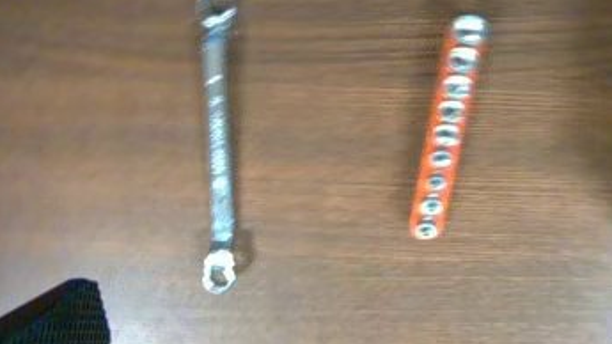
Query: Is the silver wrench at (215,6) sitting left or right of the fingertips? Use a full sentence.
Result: Aligning the TCP with the silver wrench at (215,6) requires a shift to the left.
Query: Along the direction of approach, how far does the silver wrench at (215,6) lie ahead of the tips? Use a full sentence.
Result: Counting only the direction the gripper points, the silver wrench at (215,6) is ahead of the jaw tips by 0.245 m.
